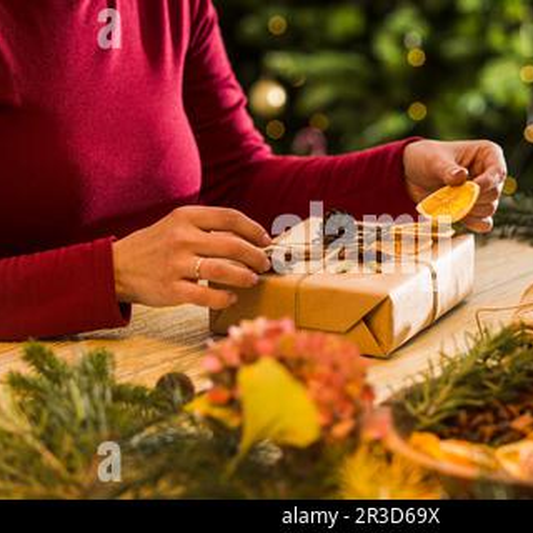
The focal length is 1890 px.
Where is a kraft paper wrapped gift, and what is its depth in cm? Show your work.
Position in the image: (360, 295)
Endpoints: (210, 315), (470, 285)
Size in the image = √((470 - 210)² + (315 - 285)²) = 262 px
Actual size ≈ 21.8 cm
Distance = focal length · actual size / size in the image = 1890 · 21.8 / 262 = 157.3 cm
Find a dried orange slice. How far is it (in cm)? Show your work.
Position in the image: (453, 450)
Endpoints: (408, 438), (495, 462)
Size in the image = √((495 - 408)² + (462 - 438)²) = 90 px
Actual size ≈ 6.1 cm
Distance = focal length · actual size / size in the image = 1890 · 6.1 / 90 = 128.1 cm
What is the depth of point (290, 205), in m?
1.995
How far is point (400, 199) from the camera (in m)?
1.906
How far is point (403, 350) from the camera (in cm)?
159.1
